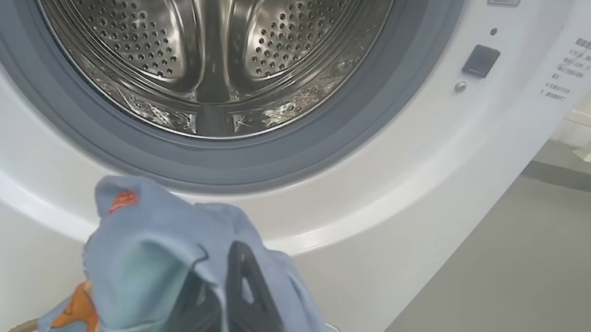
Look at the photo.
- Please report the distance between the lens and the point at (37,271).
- 333 millimeters, roughly.
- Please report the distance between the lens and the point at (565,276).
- 982 millimeters, roughly.
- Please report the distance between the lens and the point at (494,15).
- 306 millimeters, roughly.
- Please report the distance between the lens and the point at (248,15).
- 563 millimeters, roughly.
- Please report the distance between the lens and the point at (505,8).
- 304 millimeters, roughly.
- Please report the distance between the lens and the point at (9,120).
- 261 millimeters, roughly.
